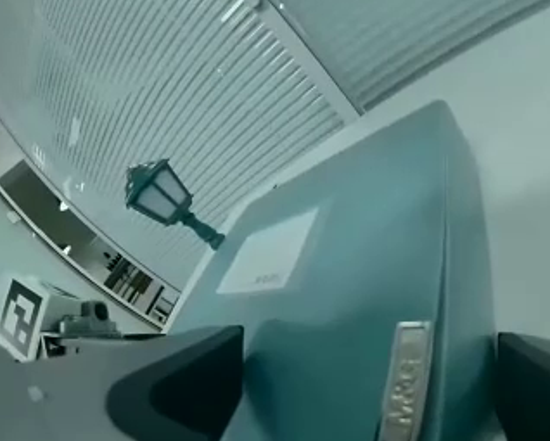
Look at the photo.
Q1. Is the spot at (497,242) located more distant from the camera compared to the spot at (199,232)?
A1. nope

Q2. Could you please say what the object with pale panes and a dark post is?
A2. It is a miniature street lamp.

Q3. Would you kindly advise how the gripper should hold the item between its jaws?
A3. Firmly but gently, without crushing it.

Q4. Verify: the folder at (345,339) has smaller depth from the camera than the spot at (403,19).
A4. yep

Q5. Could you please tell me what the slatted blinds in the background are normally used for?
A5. They are normally used to control the light and privacy at a window.

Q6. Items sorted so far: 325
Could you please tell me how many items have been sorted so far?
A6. 325 items

